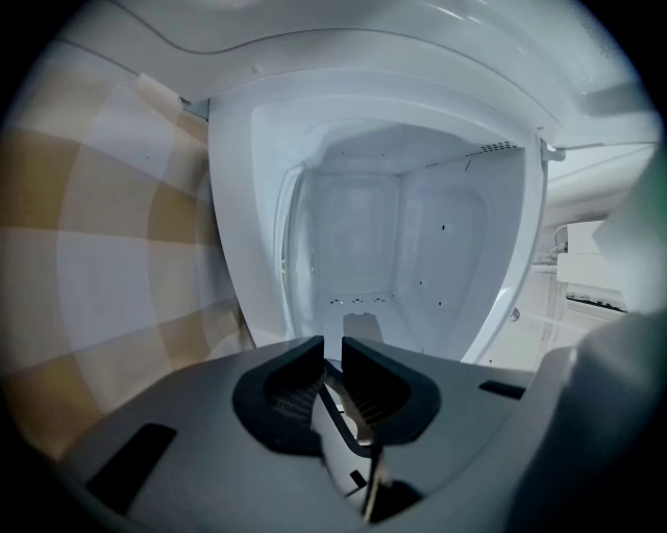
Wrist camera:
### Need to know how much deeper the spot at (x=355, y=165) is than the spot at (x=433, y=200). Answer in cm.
4.2 centimetres

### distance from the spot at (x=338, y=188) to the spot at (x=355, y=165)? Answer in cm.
6.5 centimetres

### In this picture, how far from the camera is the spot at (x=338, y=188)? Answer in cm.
29.9 centimetres

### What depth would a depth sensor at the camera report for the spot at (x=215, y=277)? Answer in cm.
9.3 centimetres

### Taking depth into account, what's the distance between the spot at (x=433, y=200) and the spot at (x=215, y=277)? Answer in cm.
27.5 centimetres

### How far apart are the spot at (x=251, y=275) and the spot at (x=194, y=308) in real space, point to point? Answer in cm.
4.0 centimetres

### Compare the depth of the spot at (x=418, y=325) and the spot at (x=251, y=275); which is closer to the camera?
The spot at (x=251, y=275)

